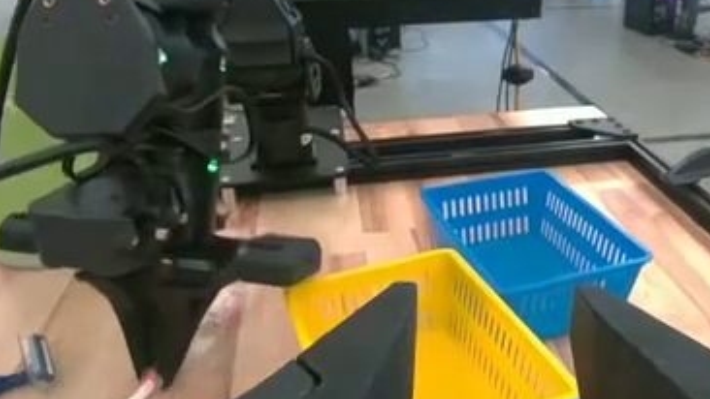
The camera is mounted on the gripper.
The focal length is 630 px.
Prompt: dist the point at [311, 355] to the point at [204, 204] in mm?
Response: 305

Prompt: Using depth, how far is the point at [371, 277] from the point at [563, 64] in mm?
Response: 3992

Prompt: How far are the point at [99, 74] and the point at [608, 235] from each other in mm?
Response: 328

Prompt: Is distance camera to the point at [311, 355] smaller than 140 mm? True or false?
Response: true

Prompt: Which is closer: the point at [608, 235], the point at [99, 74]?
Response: point at [99, 74]

